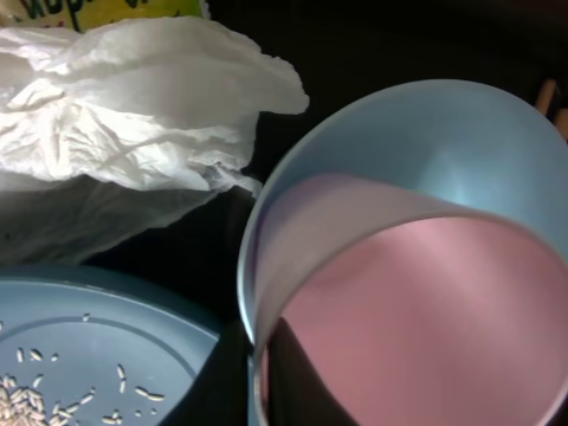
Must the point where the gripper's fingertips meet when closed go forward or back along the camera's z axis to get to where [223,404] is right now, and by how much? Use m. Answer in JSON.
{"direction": "back", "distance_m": 0.038}

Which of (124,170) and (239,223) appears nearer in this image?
(124,170)

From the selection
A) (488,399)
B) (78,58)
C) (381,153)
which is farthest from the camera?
(381,153)

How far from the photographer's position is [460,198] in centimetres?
16.4

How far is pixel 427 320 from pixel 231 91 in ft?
0.35

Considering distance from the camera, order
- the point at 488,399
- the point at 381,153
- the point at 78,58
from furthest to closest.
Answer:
the point at 381,153 > the point at 488,399 > the point at 78,58

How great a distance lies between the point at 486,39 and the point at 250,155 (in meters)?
0.11

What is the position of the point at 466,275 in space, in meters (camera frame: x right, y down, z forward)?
(0.062, 0.021, 0.138)

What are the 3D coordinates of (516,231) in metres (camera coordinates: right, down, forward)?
(0.070, 0.005, 0.122)

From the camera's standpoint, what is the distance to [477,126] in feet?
0.45

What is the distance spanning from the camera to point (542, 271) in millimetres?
117

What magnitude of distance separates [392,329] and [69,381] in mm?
142

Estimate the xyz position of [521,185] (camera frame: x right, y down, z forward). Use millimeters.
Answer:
(85, -10, 146)

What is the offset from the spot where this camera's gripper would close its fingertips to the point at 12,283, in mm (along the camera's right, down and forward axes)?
(-69, -14, 8)

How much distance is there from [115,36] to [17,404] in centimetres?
16.4

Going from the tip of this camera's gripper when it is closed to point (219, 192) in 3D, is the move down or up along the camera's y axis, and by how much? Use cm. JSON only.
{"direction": "up", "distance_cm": 4.3}

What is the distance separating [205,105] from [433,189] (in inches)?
3.98

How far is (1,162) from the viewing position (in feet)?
0.36

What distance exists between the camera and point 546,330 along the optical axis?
0.12 m

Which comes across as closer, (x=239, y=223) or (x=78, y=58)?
(x=78, y=58)

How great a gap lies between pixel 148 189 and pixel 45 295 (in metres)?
0.06

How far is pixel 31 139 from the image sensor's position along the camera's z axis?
10.9 cm

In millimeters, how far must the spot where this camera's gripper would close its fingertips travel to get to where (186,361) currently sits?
94

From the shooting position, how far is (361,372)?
0.463 ft

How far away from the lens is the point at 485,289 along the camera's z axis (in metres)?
0.13

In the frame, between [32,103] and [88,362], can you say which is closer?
[32,103]

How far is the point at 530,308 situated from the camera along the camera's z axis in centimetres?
12.0
